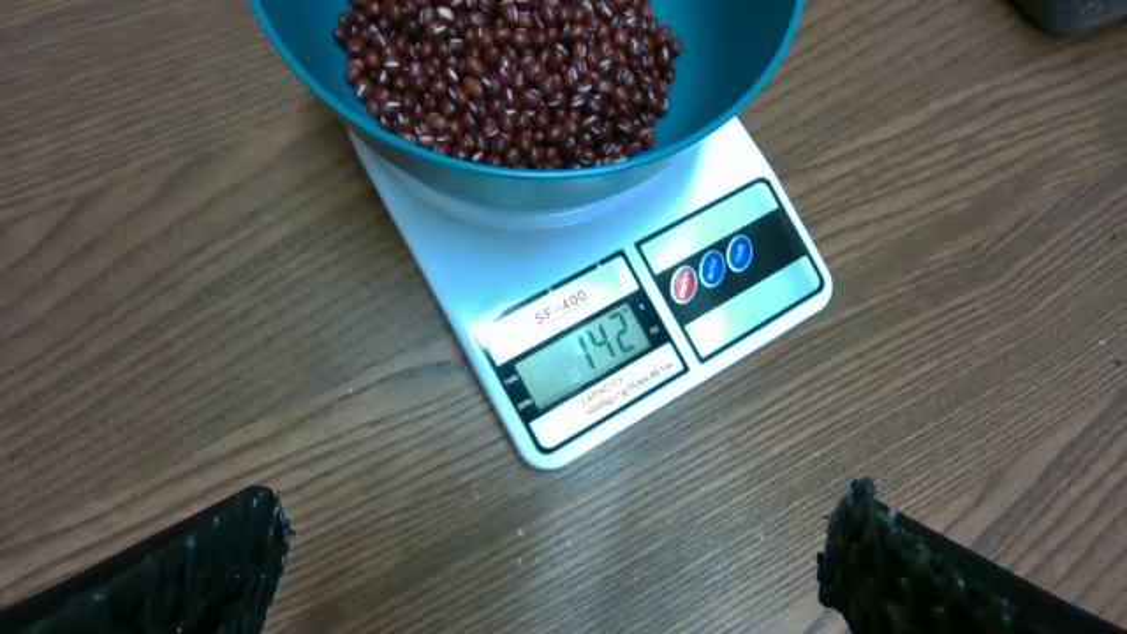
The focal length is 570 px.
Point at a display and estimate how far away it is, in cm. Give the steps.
Location: (608, 340)
Edges: (527, 386), (640, 322)
Span in the image = √((640 - 527)² + (386 - 322)²) = 130 px
Physical span ≈ 5.1 cm
Distance from the camera = focal length × physical span / span in the image = 570 × 5.1 / 130 = 22.4 cm
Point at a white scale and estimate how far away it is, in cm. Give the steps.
Location: (617, 296)
Edges: (443, 310), (753, 143)
Span in the image = √((753 - 443)² + (310 - 143)²) = 352 px
Physical span ≈ 15.0 cm
Distance from the camera = focal length × physical span / span in the image = 570 × 15.0 / 352 = 24.3 cm
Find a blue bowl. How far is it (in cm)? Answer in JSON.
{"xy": [733, 32], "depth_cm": 20.4}
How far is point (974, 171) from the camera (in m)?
0.285
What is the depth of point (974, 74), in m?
0.299
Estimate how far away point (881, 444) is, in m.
0.247
